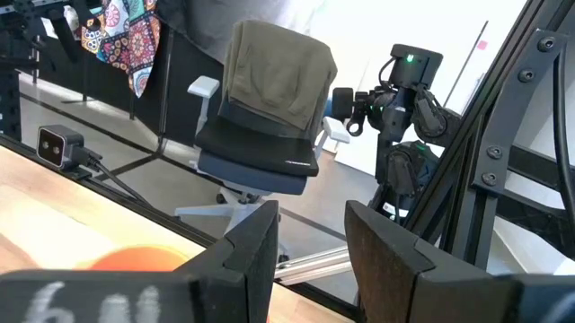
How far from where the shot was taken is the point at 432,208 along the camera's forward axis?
0.808 ft

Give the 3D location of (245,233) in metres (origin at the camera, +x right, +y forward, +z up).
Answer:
(-0.011, 0.076, -0.018)

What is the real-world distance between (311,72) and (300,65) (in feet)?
0.21

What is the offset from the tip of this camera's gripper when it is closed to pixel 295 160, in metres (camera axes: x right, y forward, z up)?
(0.017, 1.265, 0.038)

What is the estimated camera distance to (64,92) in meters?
2.85

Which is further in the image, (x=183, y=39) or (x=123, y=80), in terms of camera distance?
(x=123, y=80)

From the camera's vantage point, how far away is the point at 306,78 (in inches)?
57.28

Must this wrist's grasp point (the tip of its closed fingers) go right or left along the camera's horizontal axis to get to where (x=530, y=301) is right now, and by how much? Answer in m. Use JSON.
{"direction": "right", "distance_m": 0.020}

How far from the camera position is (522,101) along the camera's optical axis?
198 mm

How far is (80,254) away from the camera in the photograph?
28.5cm

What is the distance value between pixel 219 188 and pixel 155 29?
1311 mm

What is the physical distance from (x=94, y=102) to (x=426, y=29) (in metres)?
2.93

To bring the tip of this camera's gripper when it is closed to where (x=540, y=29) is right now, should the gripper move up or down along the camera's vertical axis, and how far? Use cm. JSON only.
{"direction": "up", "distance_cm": 11.2}

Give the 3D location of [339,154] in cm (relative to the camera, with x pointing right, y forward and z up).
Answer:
(46.5, 272.0, 8.7)

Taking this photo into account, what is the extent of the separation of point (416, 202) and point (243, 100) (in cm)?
134.4

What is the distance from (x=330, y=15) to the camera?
2.01 meters

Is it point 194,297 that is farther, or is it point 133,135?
point 133,135

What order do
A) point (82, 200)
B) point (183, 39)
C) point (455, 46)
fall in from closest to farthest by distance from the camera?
point (82, 200) → point (455, 46) → point (183, 39)

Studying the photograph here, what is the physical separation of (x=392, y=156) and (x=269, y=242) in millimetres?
436

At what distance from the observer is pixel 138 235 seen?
332mm

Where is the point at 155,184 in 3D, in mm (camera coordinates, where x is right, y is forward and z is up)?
(-884, 1922, -135)

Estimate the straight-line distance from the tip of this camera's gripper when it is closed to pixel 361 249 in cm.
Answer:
2.5

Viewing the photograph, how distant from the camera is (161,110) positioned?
2.44m

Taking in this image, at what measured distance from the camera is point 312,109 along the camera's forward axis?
5.009 feet

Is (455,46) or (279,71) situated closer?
(279,71)

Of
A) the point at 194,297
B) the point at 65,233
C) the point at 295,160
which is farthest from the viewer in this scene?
the point at 295,160

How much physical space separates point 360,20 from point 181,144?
1.70 metres
